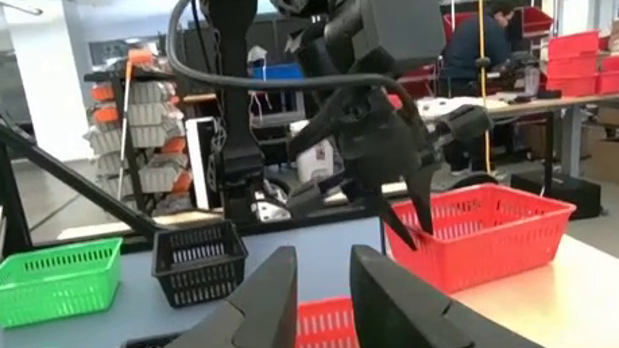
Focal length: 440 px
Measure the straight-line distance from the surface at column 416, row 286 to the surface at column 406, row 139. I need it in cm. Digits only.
27.0
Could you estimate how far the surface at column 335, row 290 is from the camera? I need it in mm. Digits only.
495
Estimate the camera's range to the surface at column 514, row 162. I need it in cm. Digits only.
340.3
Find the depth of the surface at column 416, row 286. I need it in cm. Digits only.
8.1
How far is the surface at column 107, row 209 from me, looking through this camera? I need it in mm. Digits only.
656
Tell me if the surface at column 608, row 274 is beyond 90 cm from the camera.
No.
